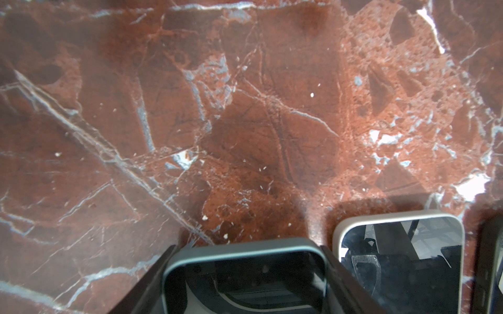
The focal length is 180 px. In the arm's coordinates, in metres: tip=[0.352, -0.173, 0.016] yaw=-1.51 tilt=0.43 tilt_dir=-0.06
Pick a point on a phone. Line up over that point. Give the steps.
Phone: at (400, 251)
Going straight down, the gripper lands at: (248, 249)
Gap right in the picture ≈ 0.085 m
Gap up in the picture ≈ 0.001 m
Picture right, in the arm's axes = (cos(yaw), sin(yaw)) = (cos(-1.51), sin(-1.51)) = (0.061, -0.998)
Picture up, in the arm's axes = (-sin(yaw), cos(yaw)) = (0.998, 0.061)
Move = gap right * picture right + gap up * picture up = 0.085 * (0.061, -0.998) + 0.001 * (0.998, 0.061) = (0.006, -0.085) m
Target = tip + move = (0.352, -0.173) + (0.006, -0.085) = (0.358, -0.258) m
Distance to move = sqrt(0.006^2 + (-0.085)^2) = 0.085 m
Already lined up (within 0.02 m)? 0.085 >= 0.02, so no
